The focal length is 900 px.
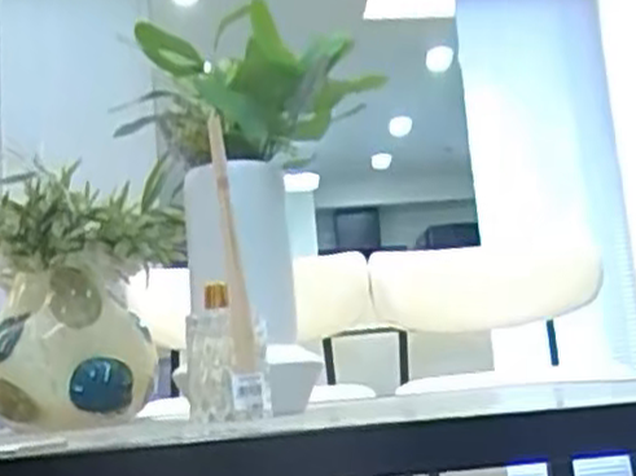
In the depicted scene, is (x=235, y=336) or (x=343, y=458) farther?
(x=235, y=336)

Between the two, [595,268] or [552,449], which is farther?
[595,268]

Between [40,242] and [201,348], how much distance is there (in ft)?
1.033

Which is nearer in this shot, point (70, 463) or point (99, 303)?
point (70, 463)

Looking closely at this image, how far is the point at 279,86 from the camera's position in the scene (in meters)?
0.774

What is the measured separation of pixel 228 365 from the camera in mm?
667

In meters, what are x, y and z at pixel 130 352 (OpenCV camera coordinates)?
(-0.196, 0.120, 0.944)

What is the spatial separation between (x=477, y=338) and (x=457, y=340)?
49 mm

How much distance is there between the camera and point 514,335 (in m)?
2.281

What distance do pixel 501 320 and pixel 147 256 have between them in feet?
4.708

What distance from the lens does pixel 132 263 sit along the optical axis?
95.8 cm

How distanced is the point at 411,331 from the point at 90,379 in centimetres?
145.3

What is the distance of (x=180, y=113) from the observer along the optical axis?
0.824m

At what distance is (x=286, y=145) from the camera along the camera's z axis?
80.1 centimetres

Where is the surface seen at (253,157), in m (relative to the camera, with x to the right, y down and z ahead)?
(-0.055, -0.069, 0.764)

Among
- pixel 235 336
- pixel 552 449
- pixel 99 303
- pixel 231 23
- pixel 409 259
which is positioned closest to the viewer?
pixel 552 449

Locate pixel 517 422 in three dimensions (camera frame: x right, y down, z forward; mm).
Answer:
(97, 90, 437)

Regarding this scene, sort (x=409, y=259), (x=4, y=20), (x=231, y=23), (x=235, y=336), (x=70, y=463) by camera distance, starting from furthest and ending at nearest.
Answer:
1. (x=4, y=20)
2. (x=409, y=259)
3. (x=231, y=23)
4. (x=235, y=336)
5. (x=70, y=463)

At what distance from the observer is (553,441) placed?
46.0 cm

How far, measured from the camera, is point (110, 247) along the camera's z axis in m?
0.915

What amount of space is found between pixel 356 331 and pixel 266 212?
1.529m

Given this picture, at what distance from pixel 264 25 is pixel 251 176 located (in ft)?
0.429

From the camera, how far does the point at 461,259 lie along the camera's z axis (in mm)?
2314
